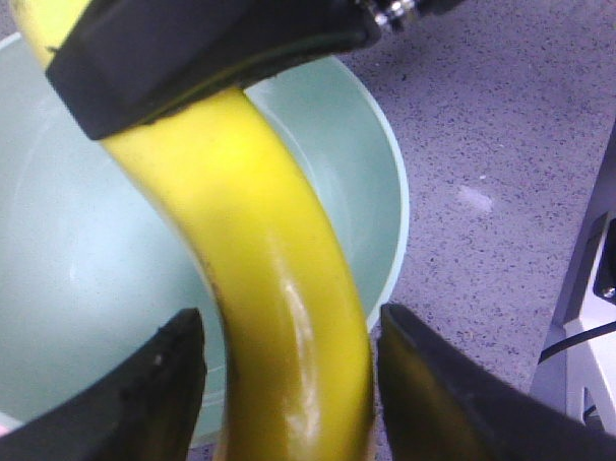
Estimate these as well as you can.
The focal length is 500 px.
displacement to the banana located at (x=269, y=306), fingertip origin, gripper axes
left: 0.4 cm, up: 2.2 cm, back: 1.1 cm
From the jaws, how far left or right is the bowl located at (x=47, y=253)?
left: 11.4 cm
Still short of the bowl located at (x=47, y=253) after the jaws advance 5 cm straight ahead? (Y/N)
Y
